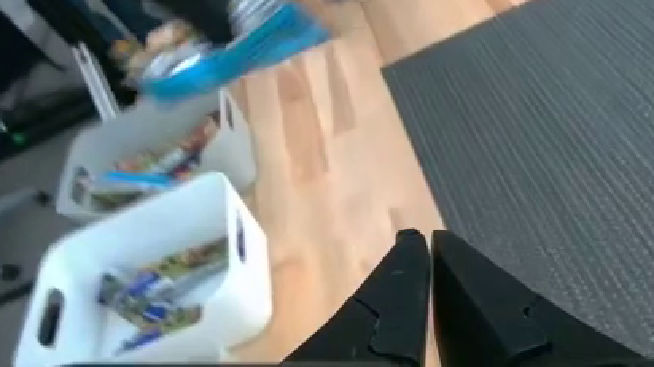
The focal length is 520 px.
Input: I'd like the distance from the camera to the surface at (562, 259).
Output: roughly 14.8 inches
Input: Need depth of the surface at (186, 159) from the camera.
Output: roughly 23.5 inches
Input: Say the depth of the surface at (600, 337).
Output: roughly 2.4 inches
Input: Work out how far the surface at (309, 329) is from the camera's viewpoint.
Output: roughly 17.3 inches
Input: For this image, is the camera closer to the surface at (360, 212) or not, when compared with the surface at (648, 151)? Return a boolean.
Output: false
